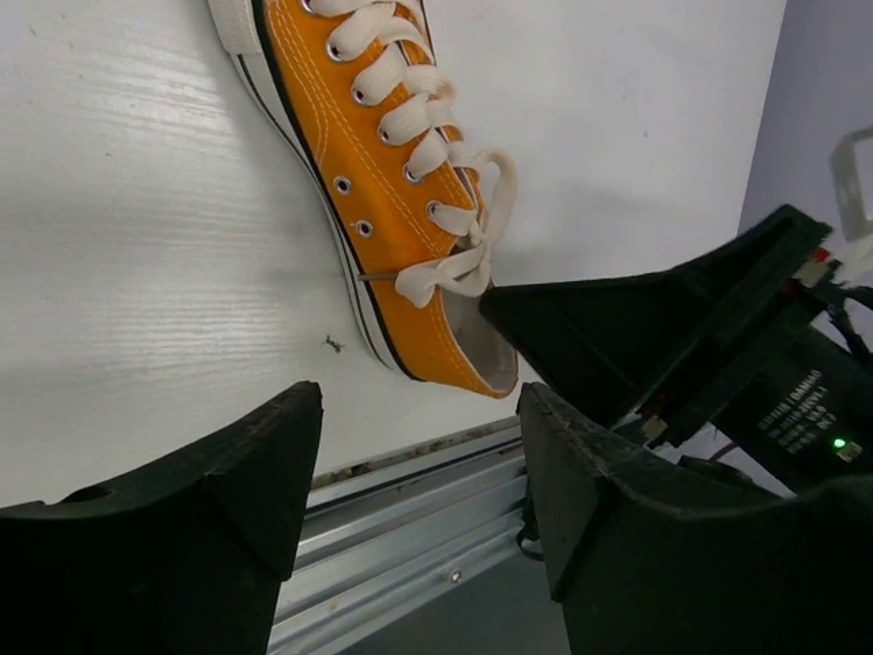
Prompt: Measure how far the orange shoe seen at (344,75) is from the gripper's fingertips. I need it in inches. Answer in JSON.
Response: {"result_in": 4.9}

